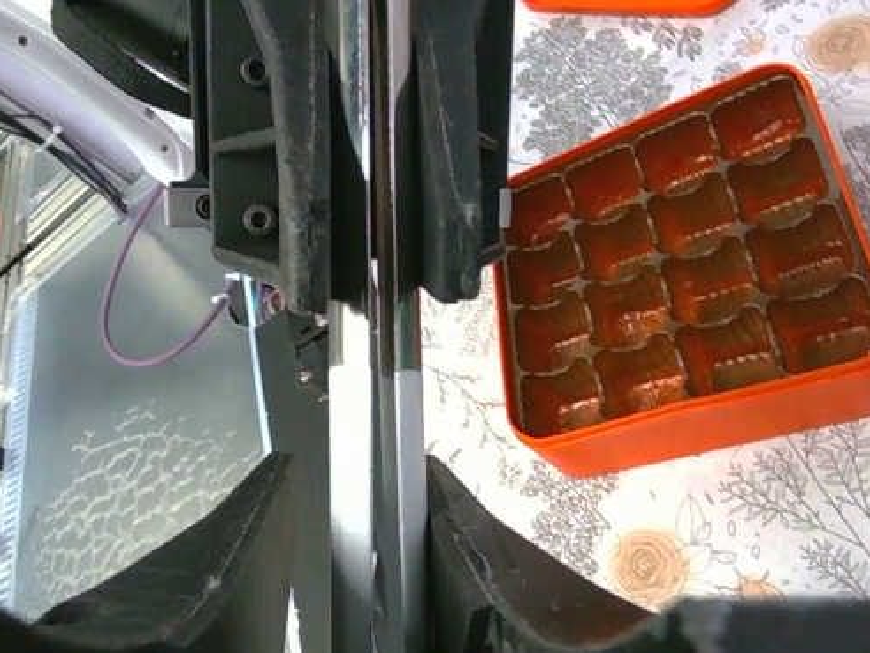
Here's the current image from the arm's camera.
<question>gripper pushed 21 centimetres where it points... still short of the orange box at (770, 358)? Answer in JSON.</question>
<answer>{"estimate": false}</answer>
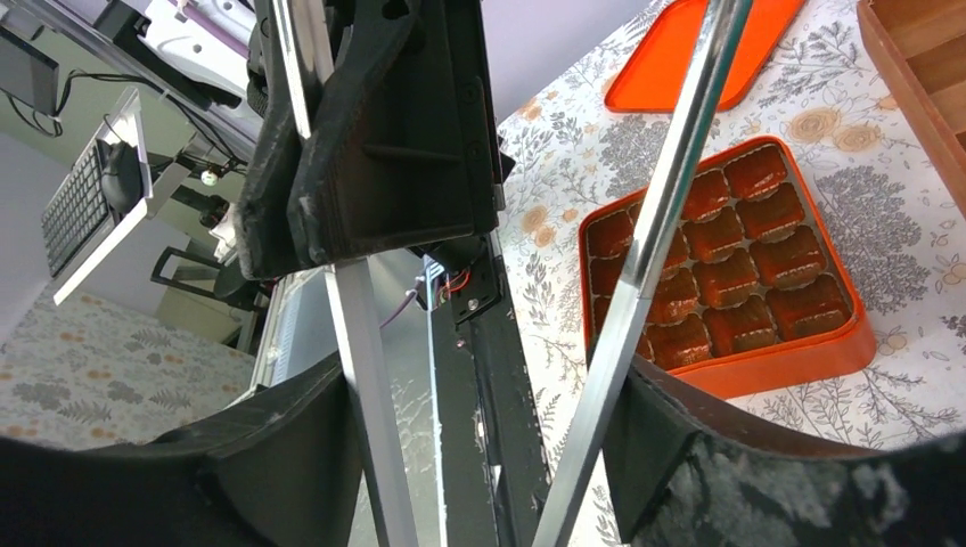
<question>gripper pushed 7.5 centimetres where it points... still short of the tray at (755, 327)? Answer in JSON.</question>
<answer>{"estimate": true}</answer>
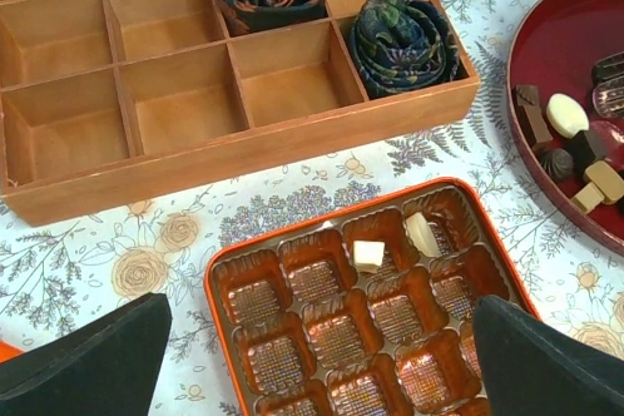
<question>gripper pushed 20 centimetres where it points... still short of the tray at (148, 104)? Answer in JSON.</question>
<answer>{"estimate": true}</answer>
